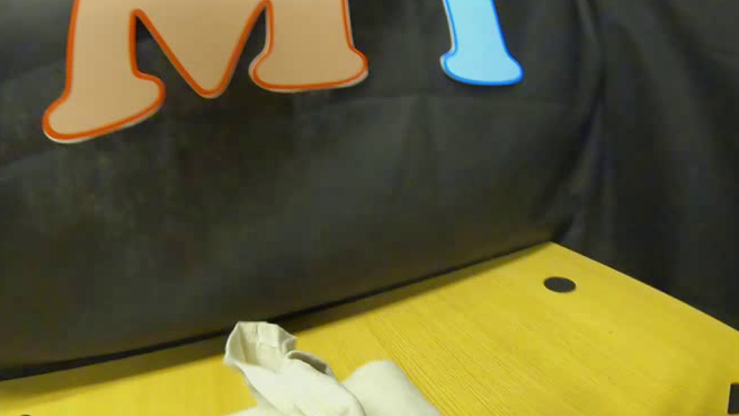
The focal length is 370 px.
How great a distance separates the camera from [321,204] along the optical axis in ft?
1.270

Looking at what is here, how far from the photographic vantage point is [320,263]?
40.6 cm

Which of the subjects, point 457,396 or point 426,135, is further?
point 426,135

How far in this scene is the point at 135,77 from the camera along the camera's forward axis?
26.0 cm

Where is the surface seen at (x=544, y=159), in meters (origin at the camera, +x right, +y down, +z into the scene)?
(0.280, -0.100, 0.534)

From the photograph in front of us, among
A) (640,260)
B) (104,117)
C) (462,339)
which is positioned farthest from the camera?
(640,260)

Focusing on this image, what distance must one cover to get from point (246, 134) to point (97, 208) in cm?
16.7

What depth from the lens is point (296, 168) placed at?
1.200 feet

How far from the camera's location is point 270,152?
13.78 inches

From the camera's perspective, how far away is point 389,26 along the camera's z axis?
1.213 ft

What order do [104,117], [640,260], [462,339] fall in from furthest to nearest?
[640,260]
[462,339]
[104,117]

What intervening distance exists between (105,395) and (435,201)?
501 mm

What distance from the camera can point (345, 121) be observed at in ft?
1.239

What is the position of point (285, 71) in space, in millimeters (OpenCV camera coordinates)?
(-82, -159, 335)

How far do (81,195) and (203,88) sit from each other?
16.2 cm

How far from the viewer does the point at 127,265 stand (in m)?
0.304

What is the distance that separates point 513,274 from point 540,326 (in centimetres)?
15.0

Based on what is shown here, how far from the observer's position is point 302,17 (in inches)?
12.78

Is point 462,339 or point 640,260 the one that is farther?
point 640,260

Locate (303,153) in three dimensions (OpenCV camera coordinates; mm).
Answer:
(-67, -65, 365)

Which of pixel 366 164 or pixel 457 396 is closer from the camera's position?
pixel 457 396

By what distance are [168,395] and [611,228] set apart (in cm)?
83.7

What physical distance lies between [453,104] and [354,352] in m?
0.361
